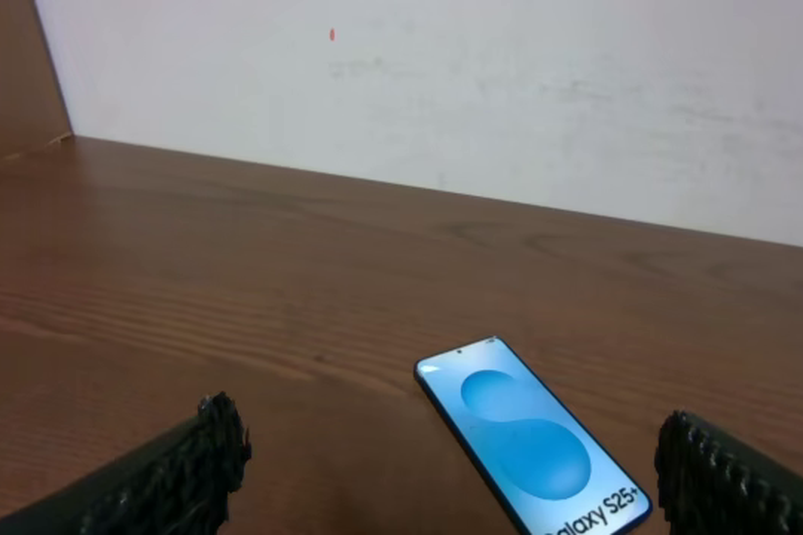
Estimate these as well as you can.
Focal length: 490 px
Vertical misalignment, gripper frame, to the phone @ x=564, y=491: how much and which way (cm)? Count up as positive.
-15.4

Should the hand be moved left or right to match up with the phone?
right

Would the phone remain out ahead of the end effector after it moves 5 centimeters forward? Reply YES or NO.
YES.

